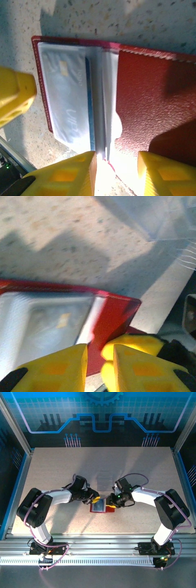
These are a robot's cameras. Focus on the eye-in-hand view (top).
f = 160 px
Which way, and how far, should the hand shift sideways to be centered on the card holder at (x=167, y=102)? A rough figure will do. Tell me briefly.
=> Roughly 26 mm right.
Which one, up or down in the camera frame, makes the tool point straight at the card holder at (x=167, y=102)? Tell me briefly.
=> Should be up.
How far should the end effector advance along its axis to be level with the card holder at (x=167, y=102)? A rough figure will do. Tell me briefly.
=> Estimated 5 mm.
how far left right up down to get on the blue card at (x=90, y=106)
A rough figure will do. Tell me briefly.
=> Approximately 19 mm left and 18 mm up.
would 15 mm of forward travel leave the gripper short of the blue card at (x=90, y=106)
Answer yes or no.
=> yes
